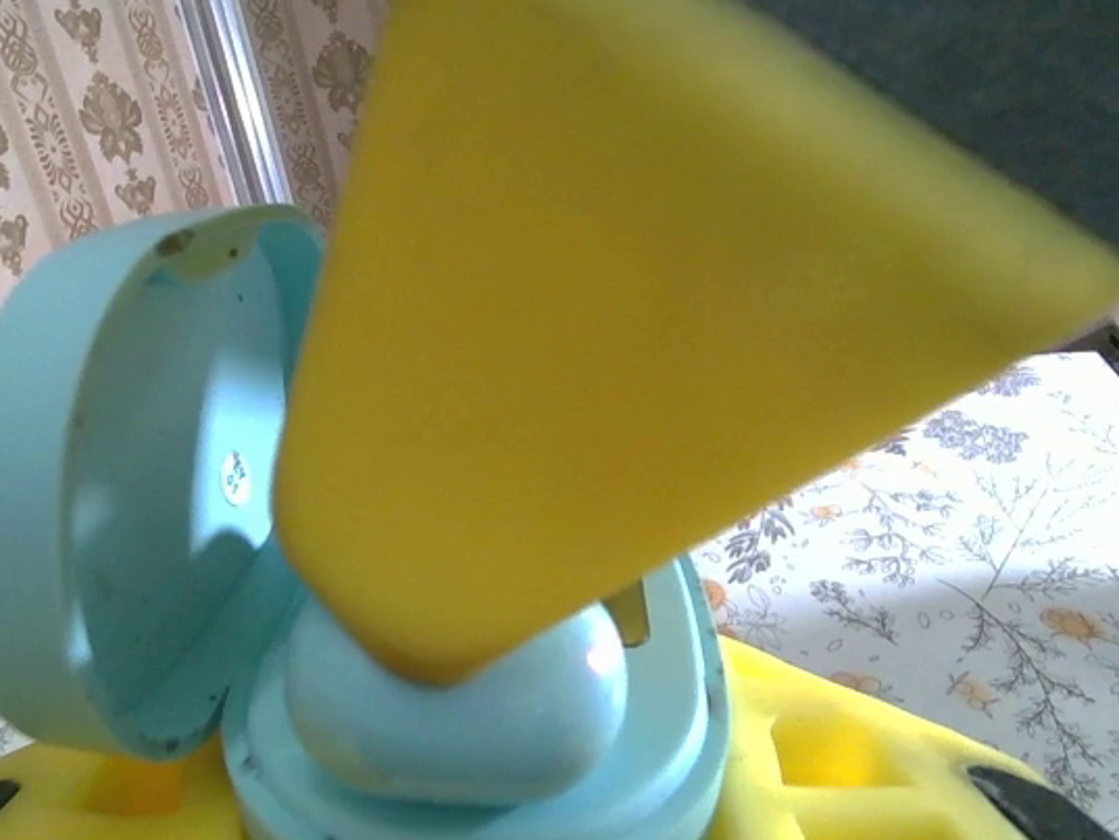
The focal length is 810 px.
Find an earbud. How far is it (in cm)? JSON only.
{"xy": [505, 738], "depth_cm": 5.3}
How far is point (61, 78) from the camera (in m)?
0.620
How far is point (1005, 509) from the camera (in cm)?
44.5
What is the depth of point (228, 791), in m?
0.064
